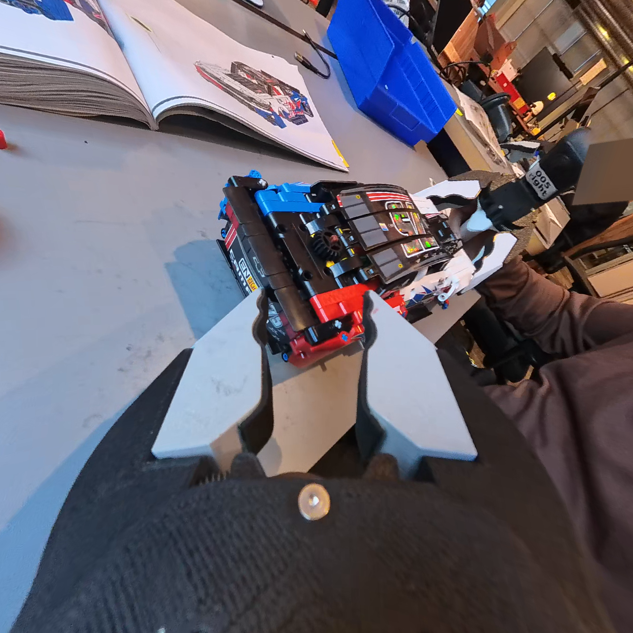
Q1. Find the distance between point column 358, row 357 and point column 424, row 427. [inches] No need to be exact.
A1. About 7 in.

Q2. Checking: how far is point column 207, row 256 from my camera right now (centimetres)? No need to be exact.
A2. About 20 cm.

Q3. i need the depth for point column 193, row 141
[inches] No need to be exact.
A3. 9 in, roughly.

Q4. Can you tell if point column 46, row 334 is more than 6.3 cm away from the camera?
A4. Yes.

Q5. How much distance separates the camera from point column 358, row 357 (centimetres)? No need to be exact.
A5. Estimated at 25 cm.

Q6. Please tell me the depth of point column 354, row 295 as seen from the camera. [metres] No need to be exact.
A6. Close to 0.16 m.

